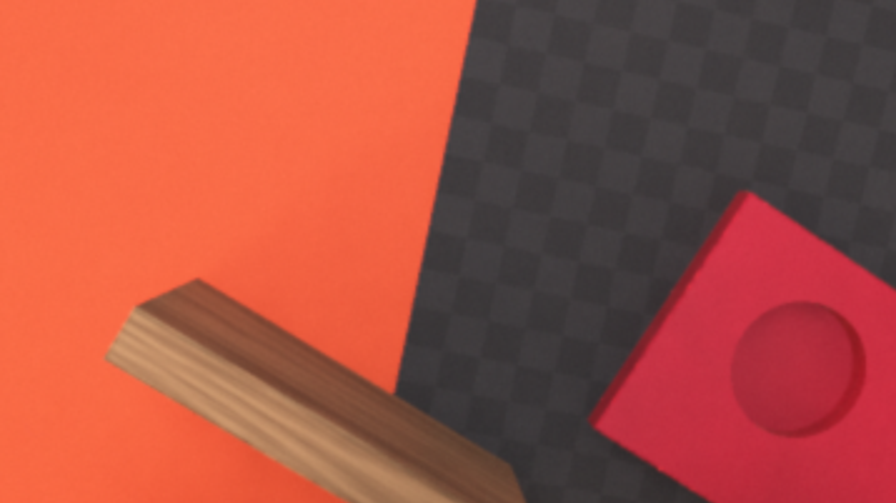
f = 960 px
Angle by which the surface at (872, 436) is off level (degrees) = 0
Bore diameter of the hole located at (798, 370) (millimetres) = 31
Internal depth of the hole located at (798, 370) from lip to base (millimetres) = 7
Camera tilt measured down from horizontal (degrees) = 85
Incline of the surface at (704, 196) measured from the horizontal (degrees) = 0
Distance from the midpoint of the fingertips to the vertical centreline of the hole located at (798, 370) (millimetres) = 83
